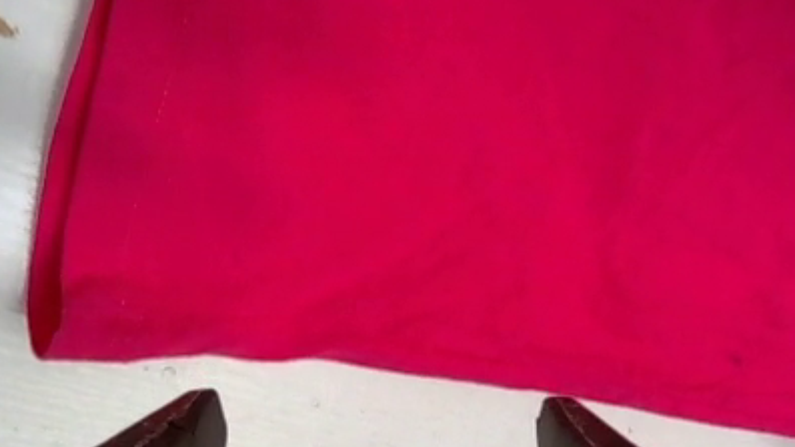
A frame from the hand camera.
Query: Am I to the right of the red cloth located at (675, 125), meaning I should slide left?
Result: no
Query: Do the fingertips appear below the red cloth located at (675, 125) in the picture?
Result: yes
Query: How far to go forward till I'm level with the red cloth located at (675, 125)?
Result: 13.8 centimeters
